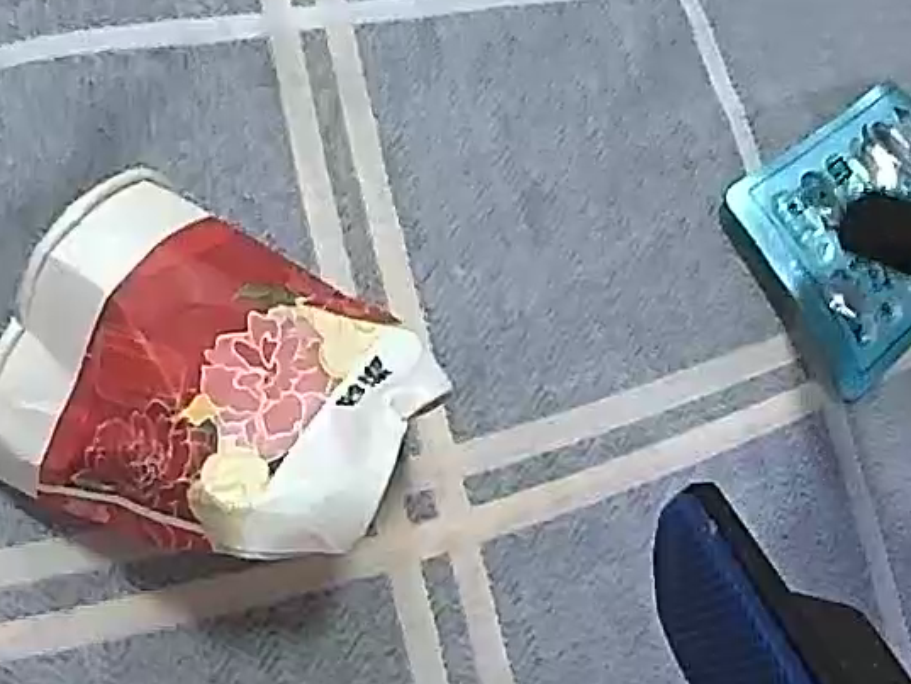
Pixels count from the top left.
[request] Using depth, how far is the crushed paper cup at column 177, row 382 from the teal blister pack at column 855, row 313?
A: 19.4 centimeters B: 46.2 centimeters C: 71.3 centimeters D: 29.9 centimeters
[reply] A
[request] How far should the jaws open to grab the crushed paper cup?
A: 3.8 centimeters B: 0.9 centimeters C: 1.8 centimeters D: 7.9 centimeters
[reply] D
